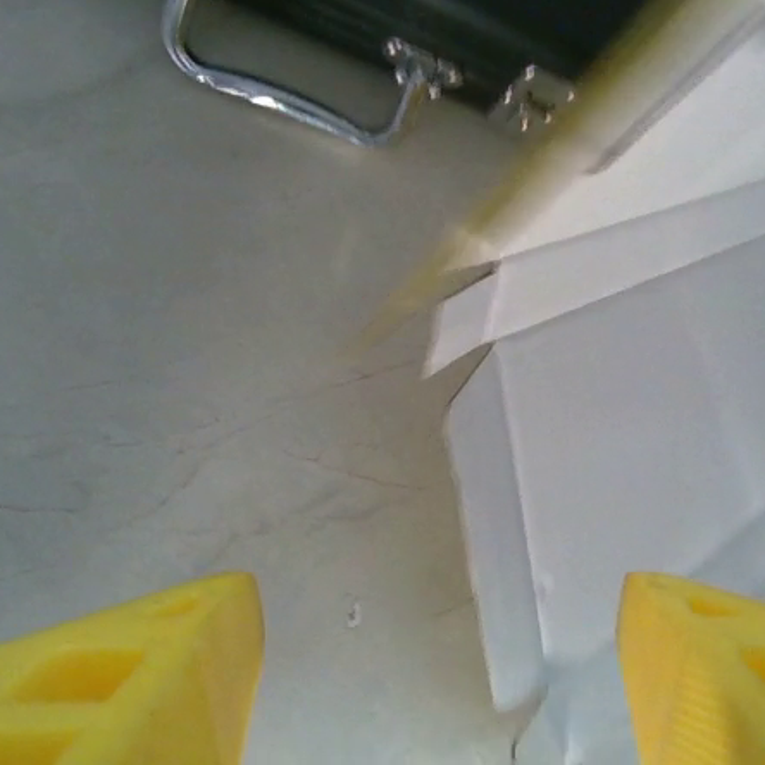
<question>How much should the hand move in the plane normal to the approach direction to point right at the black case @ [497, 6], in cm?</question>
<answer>2.4 centimeters right, 7.9 centimeters up</answer>
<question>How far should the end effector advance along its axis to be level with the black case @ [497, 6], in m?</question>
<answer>0.223 meters</answer>
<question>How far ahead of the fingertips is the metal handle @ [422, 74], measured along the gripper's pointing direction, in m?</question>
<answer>0.233 meters</answer>
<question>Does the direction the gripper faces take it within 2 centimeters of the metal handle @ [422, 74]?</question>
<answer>no</answer>
